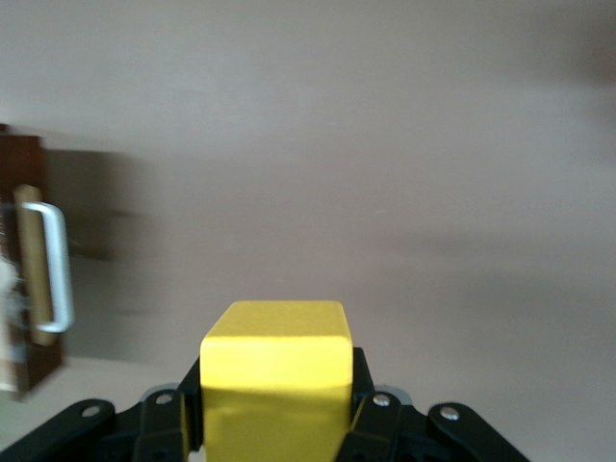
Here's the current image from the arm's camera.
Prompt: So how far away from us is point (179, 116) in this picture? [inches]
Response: about 21.5 in

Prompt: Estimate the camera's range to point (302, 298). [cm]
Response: about 59.0 cm

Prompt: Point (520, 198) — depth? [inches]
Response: about 20.6 in

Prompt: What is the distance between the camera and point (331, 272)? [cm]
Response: about 57.6 cm

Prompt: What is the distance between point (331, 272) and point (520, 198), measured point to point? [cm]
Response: about 29.1 cm

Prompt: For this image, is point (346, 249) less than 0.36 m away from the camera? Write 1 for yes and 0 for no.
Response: 0

